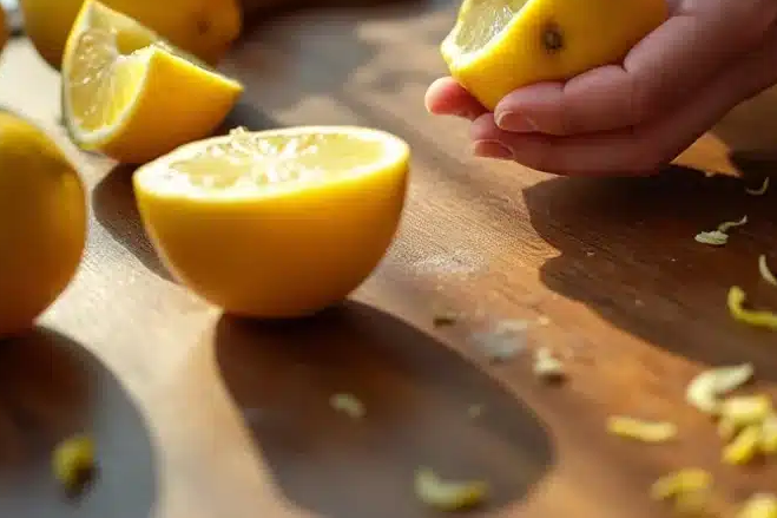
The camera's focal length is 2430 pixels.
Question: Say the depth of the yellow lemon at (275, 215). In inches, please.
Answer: 25.0 in.

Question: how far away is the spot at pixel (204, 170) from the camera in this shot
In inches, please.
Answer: 26.1 in.

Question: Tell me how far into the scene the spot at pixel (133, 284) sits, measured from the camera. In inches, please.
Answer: 27.0 in.

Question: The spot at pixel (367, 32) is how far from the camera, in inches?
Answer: 34.8 in.

